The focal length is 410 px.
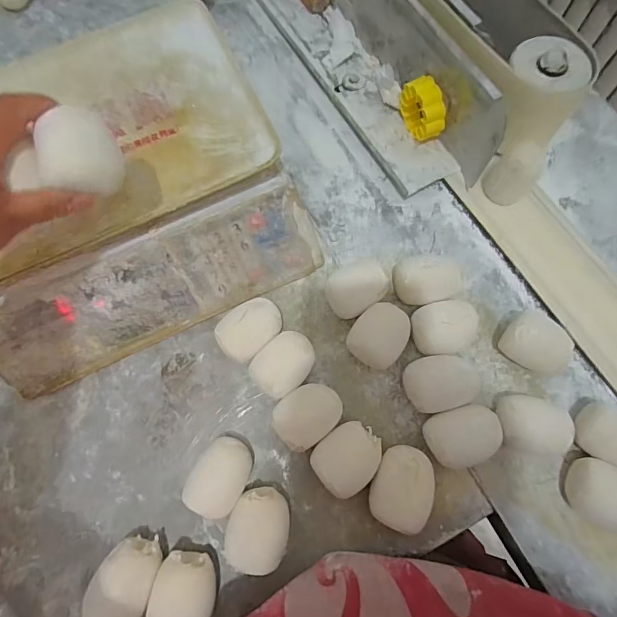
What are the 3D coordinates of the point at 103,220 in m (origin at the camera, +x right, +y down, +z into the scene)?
(-0.185, -0.080, 0.370)

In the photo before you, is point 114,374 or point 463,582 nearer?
point 463,582

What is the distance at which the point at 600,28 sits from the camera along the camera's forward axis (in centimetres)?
102.5

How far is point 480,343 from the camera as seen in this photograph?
1.381 feet

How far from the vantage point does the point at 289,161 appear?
0.492 metres

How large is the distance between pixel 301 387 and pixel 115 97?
0.337 meters

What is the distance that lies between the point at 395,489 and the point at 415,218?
28.6 cm

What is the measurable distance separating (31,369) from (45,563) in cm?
17.7

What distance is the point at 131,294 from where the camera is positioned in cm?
39.5

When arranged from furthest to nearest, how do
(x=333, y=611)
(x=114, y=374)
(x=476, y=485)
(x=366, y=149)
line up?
(x=366, y=149), (x=114, y=374), (x=476, y=485), (x=333, y=611)

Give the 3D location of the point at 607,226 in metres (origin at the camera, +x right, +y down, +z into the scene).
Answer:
(0.335, -0.092, 0.458)

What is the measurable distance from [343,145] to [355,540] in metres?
0.428

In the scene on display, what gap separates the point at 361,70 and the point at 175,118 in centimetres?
26.2

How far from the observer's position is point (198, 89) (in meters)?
0.407

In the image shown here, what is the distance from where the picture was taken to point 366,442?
1.181ft

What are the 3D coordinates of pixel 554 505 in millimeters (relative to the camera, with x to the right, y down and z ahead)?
(222, 178, 370)

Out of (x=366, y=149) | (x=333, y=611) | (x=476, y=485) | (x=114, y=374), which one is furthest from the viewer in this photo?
(x=366, y=149)

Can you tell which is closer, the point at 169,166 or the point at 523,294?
the point at 169,166

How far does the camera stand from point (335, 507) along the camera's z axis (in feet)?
1.235

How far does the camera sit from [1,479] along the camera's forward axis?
396mm

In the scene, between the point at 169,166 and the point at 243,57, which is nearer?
the point at 169,166

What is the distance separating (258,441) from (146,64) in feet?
1.302

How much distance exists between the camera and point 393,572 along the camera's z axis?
12.62 inches
